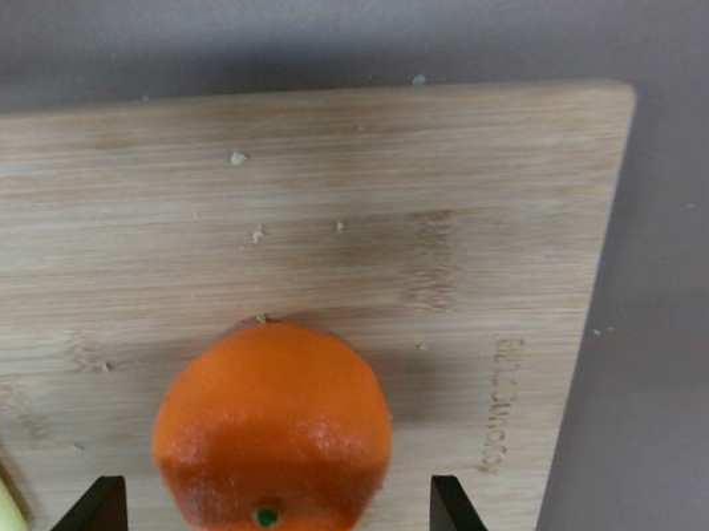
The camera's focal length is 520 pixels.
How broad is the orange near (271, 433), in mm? 72 mm
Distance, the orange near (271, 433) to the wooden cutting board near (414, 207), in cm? 8.0 cm
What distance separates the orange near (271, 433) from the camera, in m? 0.139 m
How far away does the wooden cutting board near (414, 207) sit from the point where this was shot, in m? 0.159 m
